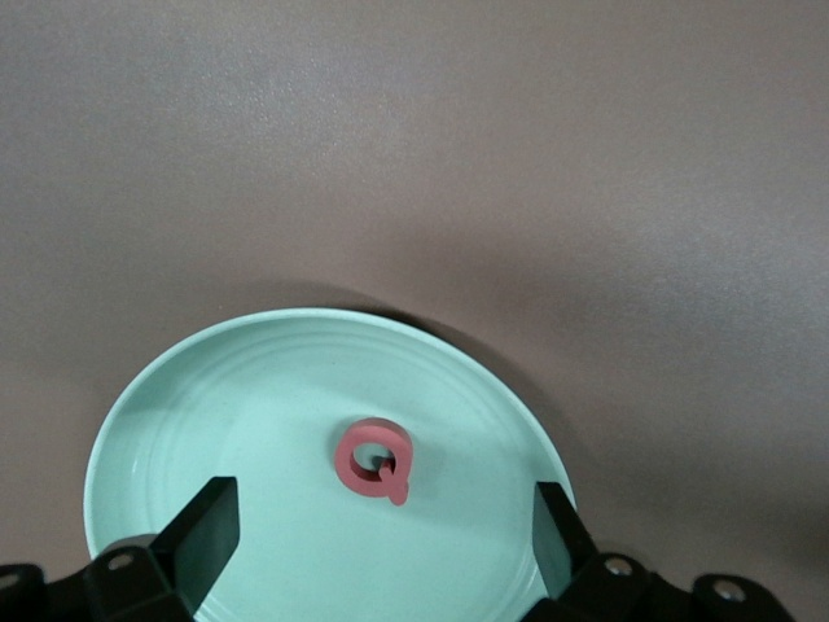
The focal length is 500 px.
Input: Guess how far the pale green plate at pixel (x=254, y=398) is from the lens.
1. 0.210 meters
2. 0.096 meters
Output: 1.
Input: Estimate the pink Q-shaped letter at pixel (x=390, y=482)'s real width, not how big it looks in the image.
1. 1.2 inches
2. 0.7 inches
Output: 1.
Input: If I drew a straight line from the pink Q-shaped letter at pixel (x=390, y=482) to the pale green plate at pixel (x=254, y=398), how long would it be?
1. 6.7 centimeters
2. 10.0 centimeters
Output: 1.
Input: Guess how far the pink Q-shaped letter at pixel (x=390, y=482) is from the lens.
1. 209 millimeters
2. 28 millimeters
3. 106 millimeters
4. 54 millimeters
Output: 1.
